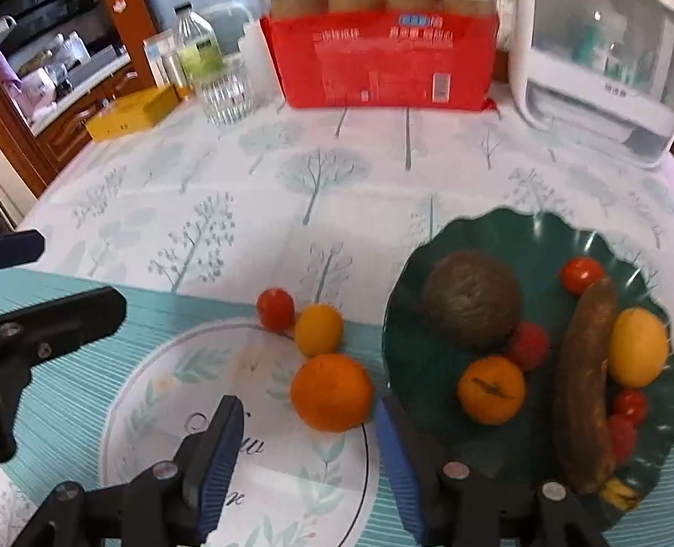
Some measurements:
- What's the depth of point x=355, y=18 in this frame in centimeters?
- 31.8 cm.
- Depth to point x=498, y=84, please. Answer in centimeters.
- 48.2 cm.
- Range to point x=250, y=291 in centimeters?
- 26.4 cm.
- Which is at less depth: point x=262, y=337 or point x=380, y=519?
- Point x=380, y=519.
